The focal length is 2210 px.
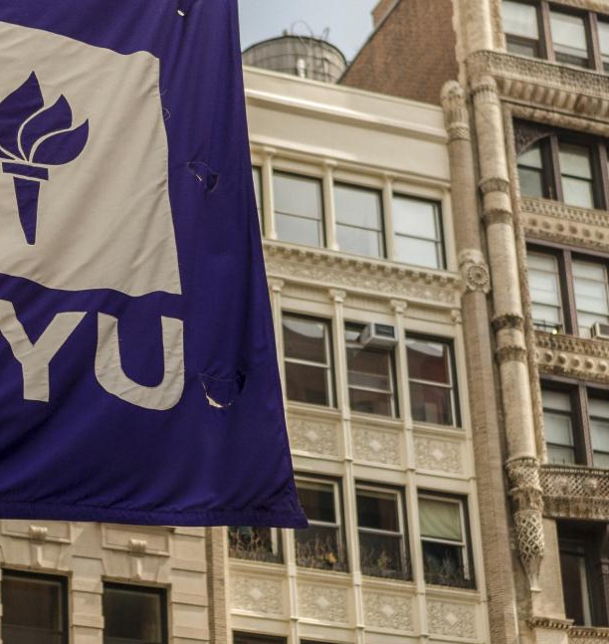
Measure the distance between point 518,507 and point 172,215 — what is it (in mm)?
31687

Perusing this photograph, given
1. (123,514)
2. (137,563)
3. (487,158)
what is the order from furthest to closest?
1. (487,158)
2. (137,563)
3. (123,514)

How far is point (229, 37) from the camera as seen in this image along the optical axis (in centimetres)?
1938

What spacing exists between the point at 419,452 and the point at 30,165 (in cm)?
3250

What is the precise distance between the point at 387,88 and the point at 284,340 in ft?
39.8

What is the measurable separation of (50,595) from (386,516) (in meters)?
8.31

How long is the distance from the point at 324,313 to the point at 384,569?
6041mm

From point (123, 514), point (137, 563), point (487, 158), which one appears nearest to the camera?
point (123, 514)

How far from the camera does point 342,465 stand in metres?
48.3

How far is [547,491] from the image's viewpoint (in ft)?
163

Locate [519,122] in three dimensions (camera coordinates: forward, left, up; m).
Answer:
(54.86, -5.30, 4.89)

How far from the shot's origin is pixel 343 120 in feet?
171

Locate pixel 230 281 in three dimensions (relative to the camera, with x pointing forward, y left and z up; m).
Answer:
(18.49, 0.62, 0.34)

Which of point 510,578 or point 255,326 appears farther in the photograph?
point 510,578

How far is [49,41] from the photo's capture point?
18.2 meters

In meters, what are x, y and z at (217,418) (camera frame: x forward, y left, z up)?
(17.91, 0.70, -0.78)

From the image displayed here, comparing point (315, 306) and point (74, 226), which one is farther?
point (315, 306)

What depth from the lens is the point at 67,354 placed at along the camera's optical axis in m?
17.2

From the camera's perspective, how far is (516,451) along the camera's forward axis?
49.8 meters

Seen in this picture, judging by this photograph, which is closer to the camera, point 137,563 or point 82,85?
point 82,85

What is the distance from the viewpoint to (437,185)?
53028 mm

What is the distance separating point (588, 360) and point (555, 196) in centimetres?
451

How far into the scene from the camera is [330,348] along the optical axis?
163 ft
